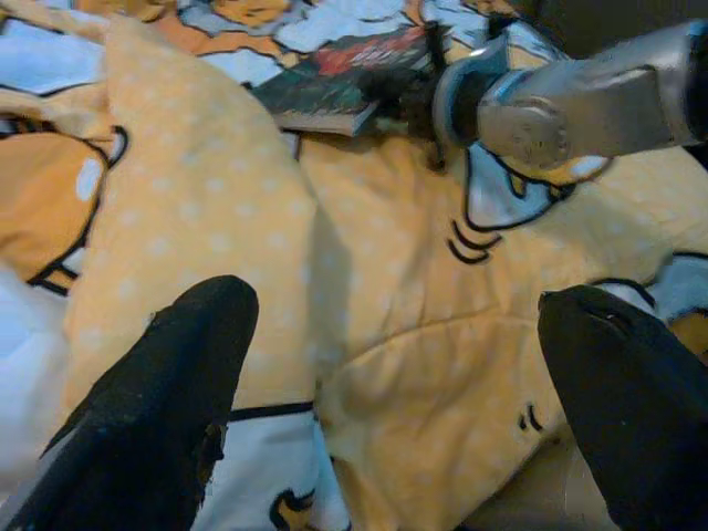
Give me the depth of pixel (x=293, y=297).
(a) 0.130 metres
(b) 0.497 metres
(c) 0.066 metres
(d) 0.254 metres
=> (d) 0.254 metres
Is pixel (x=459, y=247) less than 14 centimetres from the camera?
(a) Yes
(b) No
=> (b) No
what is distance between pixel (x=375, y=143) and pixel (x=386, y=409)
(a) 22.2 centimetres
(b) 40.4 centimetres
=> (a) 22.2 centimetres
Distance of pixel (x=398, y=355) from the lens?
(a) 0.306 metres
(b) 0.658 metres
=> (a) 0.306 metres
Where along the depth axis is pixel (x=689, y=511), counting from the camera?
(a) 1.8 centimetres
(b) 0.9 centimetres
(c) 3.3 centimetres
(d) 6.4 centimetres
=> (d) 6.4 centimetres
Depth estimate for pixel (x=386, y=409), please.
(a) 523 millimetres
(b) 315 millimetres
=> (b) 315 millimetres
